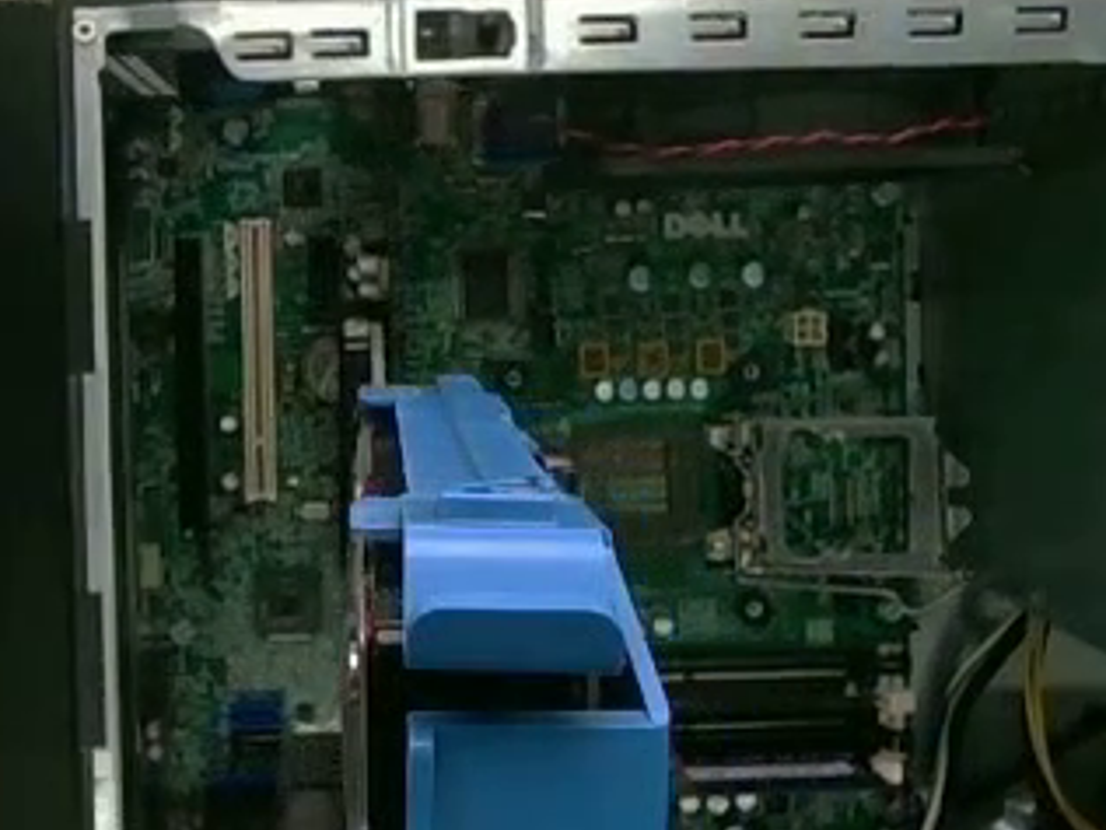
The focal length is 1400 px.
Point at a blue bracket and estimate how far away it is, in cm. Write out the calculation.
Location: (533, 807)
Endpoints: (407, 728), (661, 702)
Apparent size = √((661 − 407)² + (728 − 702)²) = 255 px
True size ≈ 2.1 cm
Depth = focal length × true size / apparent size = 1400 × 2.1 / 255 = 11.5 cm
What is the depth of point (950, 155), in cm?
29.1
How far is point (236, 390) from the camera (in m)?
0.428
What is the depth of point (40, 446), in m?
0.277
